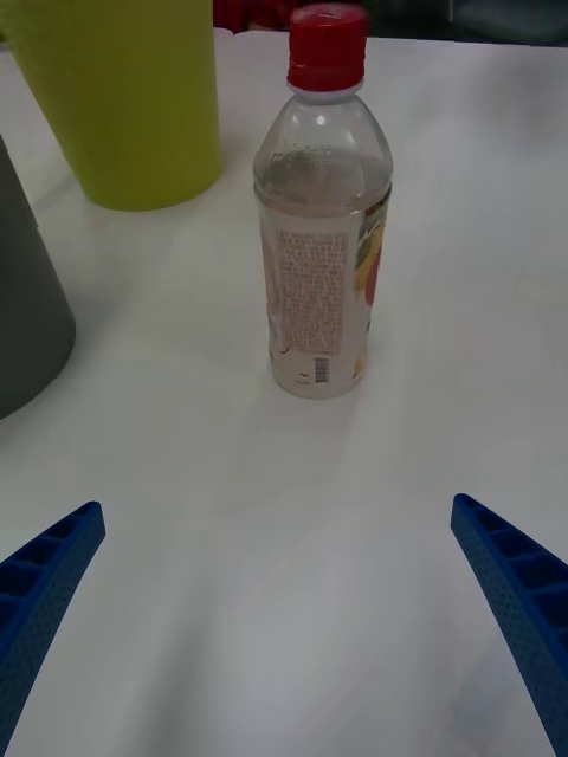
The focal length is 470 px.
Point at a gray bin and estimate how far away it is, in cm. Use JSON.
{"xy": [25, 309], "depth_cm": 27.6}
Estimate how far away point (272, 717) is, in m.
0.205
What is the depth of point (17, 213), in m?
0.256
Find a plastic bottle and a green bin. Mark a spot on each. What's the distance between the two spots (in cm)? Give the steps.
Plastic bottle: at (321, 224), depth ≈ 21.3 cm
Green bin: at (123, 95), depth ≈ 38.1 cm
Difference in the image plane ≈ 22.2 cm
Depth difference = 38.1 - 21.3 = 16.8 cm
Straight-line distance = √(difference in the image plane² + depth difference²) = √(22.2² + 16.8²) = 27.8 cm
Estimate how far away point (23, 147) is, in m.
0.573
